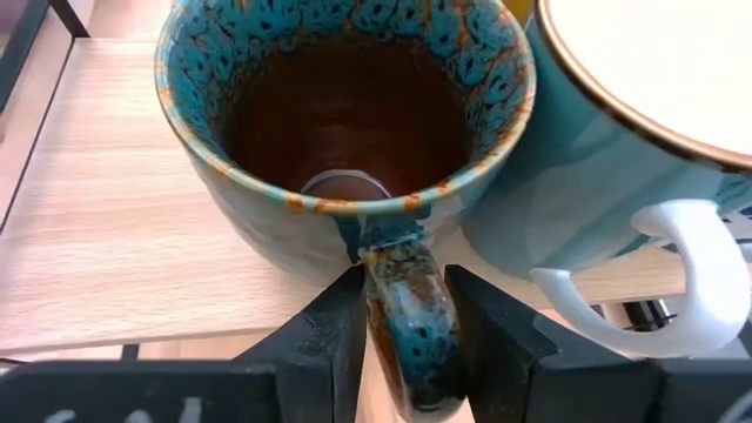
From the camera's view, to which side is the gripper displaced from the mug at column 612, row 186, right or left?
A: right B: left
B

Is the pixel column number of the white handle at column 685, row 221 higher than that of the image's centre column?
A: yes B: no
A

